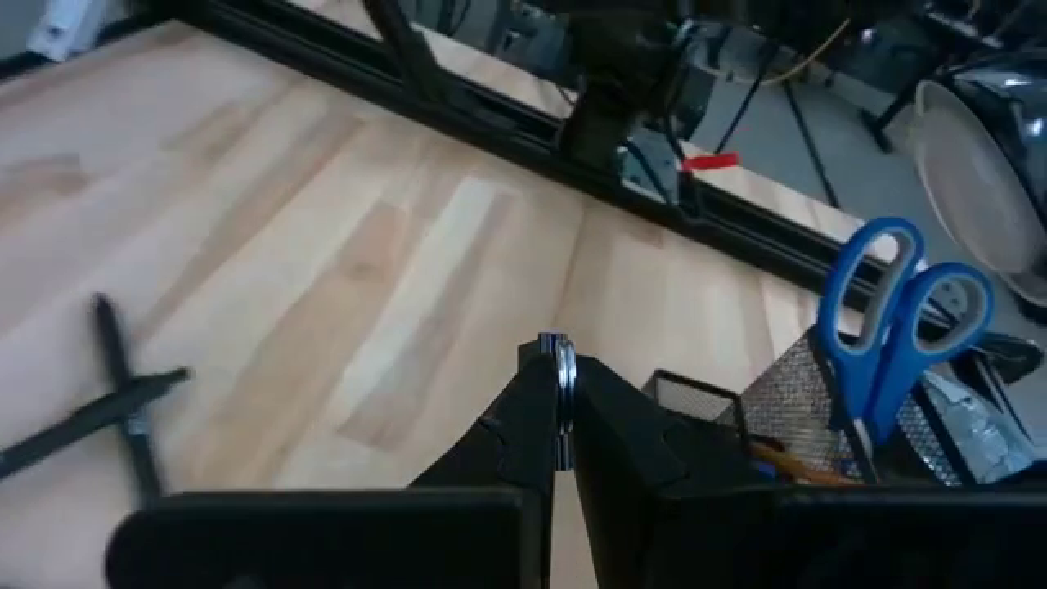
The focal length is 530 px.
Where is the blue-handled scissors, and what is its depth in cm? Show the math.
Position in the image: (880, 365)
Endpoints: (828, 277), (928, 366)
Apparent size = √((928 − 828)² + (366 − 277)²) = 134 px
True size ≈ 6.2 cm
Distance = focal length × true size ÷ apparent size = 530 × 6.2 ÷ 134 = 24.5 cm
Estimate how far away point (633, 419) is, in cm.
7.6
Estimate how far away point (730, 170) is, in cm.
57.1
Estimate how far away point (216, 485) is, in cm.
21.4
